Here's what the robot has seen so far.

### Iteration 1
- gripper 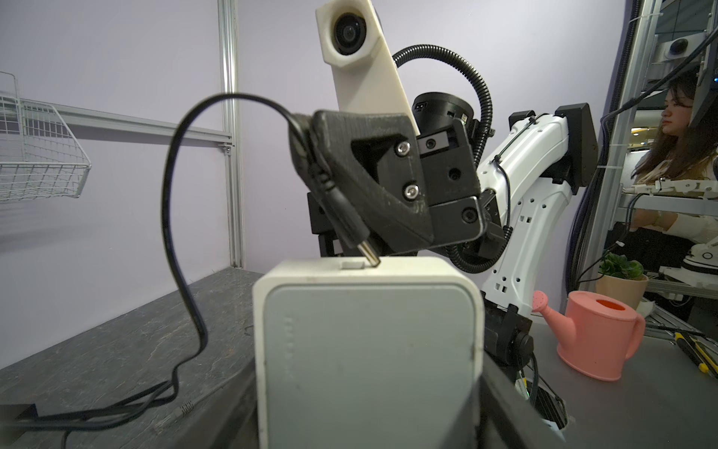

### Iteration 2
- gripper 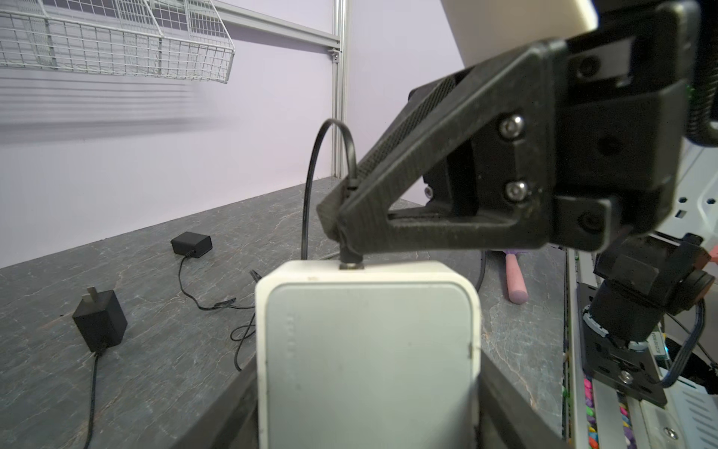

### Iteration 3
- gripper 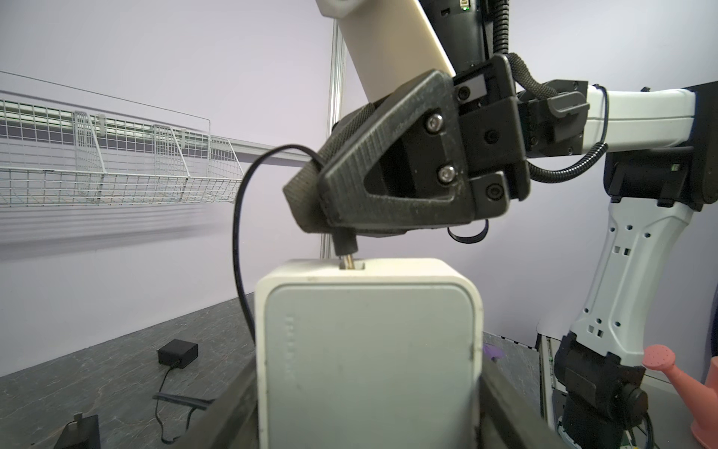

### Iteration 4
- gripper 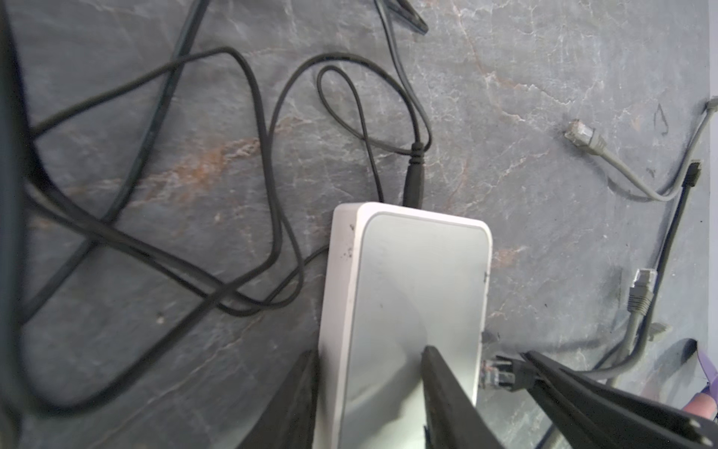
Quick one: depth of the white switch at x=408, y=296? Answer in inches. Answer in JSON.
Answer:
{"answer_in": 4}
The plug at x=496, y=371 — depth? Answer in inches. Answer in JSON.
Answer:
{"answer_in": 5}
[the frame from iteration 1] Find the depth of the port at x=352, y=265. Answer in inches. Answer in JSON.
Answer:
{"answer_in": 3}
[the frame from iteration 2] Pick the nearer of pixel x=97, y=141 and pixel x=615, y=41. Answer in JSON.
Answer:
{"answer": "pixel x=615, y=41"}
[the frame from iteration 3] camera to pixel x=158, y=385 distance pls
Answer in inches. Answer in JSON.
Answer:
{"answer_in": 16}
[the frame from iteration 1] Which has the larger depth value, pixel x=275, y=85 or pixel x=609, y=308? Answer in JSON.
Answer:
{"answer": "pixel x=275, y=85"}
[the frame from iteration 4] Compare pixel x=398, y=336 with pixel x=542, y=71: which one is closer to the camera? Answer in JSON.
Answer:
{"answer": "pixel x=398, y=336"}
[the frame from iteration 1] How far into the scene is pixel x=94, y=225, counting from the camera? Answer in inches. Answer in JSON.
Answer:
{"answer_in": 20}
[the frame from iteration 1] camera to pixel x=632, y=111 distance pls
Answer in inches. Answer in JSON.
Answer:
{"answer_in": 21}
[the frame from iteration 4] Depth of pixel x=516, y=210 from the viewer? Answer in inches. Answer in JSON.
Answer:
{"answer_in": 6}
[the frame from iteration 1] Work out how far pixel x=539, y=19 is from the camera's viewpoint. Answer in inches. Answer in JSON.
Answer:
{"answer_in": 23}
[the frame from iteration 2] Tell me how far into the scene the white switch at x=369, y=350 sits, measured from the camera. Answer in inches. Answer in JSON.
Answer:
{"answer_in": 3}
